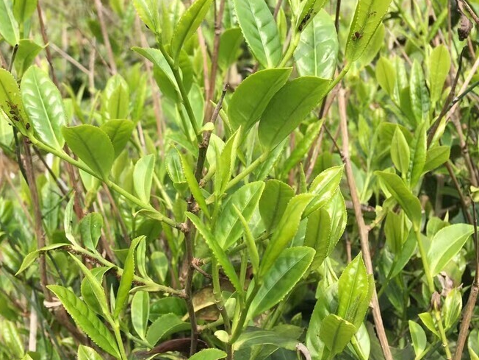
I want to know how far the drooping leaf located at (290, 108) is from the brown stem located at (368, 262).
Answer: 5.5 inches
